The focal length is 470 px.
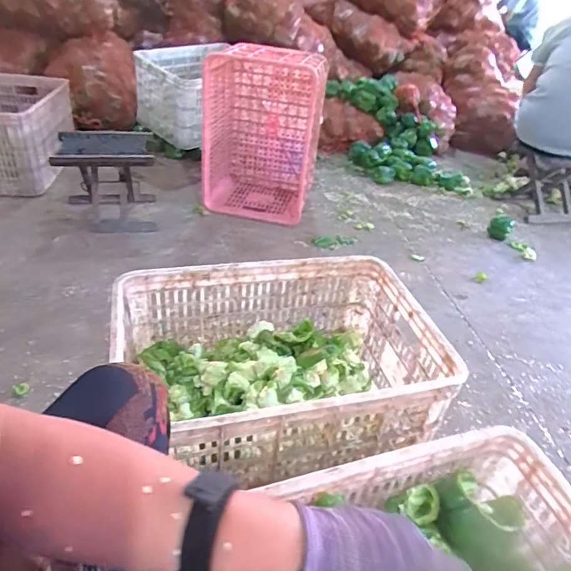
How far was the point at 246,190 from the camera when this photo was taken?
6.001 ft

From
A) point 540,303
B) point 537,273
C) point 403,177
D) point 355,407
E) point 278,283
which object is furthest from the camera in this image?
point 403,177

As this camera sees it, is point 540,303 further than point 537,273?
No

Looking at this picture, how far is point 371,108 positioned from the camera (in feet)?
7.485

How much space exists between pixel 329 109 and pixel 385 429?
1955mm

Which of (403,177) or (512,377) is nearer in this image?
(512,377)

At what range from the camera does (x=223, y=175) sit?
1763mm

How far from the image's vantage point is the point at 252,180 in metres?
1.848

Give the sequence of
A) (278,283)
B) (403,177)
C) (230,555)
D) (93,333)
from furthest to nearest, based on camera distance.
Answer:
(403,177) → (93,333) → (278,283) → (230,555)

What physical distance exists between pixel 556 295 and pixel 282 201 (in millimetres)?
968

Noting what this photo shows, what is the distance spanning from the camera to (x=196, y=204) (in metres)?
1.686

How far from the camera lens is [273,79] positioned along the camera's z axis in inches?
60.63

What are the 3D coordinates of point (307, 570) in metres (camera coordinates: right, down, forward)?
(0.013, 0.160, 0.262)

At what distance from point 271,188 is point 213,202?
0.236 metres

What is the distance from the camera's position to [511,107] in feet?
7.702

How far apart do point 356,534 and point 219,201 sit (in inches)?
63.05

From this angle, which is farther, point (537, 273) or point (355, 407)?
point (537, 273)

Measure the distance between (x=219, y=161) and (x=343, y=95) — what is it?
944 mm

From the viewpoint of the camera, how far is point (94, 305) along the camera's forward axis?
121.2 cm

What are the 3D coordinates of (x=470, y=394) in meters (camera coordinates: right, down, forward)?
(0.425, 0.251, 1.072)

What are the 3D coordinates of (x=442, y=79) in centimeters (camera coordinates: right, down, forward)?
(86.4, -113.3, 256.9)

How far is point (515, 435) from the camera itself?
2.056ft

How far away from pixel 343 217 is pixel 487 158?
46.80 inches
